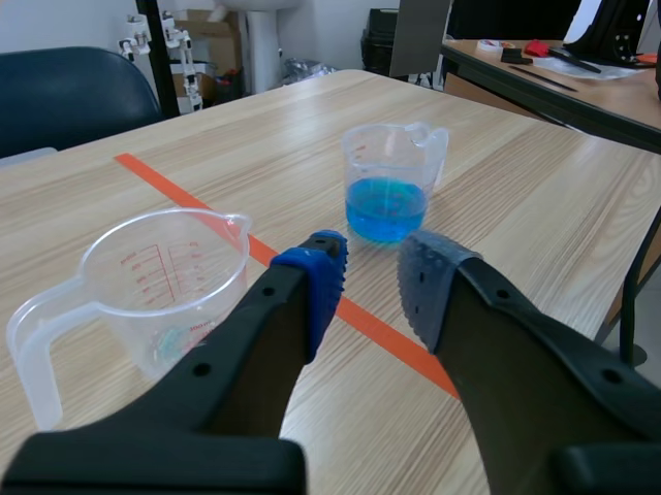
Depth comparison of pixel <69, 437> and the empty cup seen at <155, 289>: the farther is the empty cup seen at <155, 289>.
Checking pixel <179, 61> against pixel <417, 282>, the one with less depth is pixel <417, 282>.
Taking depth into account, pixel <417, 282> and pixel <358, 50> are 275 centimetres apart.
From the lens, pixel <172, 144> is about 53 centimetres away.
